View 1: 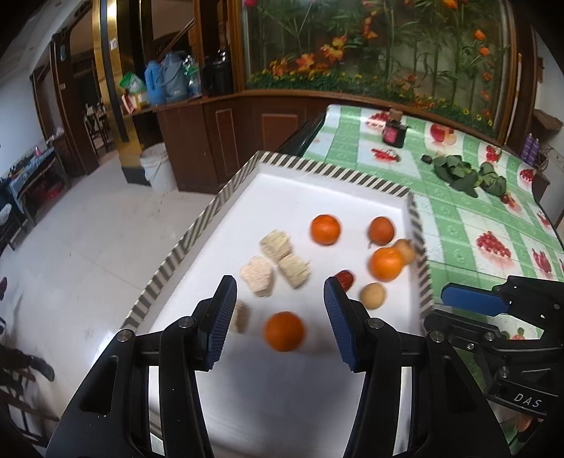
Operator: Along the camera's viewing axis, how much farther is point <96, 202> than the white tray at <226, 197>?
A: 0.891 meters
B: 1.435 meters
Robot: B: 1.435 meters
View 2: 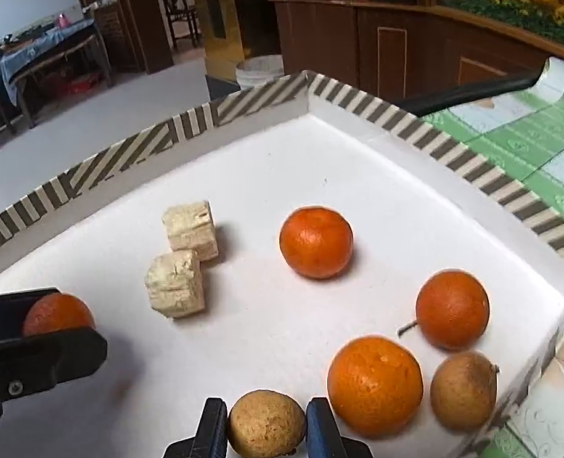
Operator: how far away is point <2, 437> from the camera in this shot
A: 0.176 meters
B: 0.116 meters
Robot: B: 0.116 meters
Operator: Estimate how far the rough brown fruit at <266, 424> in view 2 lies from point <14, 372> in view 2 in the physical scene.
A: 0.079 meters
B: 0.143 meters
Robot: A: 0.079 meters
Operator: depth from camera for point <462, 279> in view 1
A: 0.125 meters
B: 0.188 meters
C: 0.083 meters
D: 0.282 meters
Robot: B: 0.188 meters
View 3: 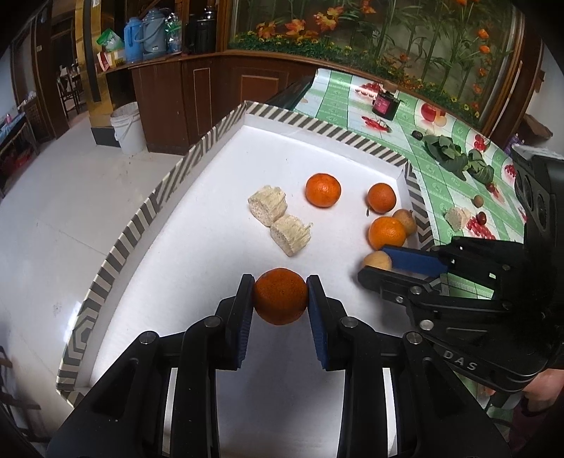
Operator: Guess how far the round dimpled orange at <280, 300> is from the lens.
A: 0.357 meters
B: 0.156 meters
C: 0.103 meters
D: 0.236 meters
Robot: C: 0.103 meters
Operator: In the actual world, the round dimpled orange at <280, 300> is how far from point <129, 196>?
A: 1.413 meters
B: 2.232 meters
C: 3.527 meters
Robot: A: 1.413 meters
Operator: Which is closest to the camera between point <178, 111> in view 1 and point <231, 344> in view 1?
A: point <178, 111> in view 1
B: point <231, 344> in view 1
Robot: B: point <231, 344> in view 1
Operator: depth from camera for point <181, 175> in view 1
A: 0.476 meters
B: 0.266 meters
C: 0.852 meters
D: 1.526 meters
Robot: D: 1.526 meters
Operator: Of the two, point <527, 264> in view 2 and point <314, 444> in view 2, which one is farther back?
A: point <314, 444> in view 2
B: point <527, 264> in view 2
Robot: B: point <527, 264> in view 2
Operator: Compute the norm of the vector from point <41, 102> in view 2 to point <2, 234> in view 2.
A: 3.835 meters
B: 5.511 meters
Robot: A: 3.835 meters
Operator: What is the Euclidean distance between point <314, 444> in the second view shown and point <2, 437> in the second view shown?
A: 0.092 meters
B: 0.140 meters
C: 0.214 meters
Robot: B: 0.140 meters
